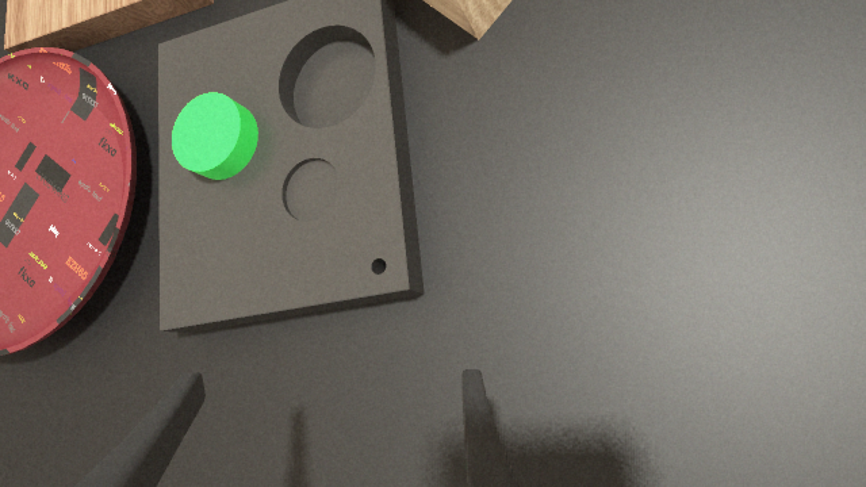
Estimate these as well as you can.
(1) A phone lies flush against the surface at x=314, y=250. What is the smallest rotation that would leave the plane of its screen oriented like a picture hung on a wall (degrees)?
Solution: 90 degrees
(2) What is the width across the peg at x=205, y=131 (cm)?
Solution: 4 centimeters
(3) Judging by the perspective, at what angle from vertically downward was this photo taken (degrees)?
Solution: 22 degrees
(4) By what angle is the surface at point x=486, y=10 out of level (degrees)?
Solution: 90 degrees
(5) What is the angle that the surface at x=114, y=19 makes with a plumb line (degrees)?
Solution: 0 degrees
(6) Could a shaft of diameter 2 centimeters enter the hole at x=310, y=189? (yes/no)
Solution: yes
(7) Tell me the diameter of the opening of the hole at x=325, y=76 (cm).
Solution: 5 centimeters
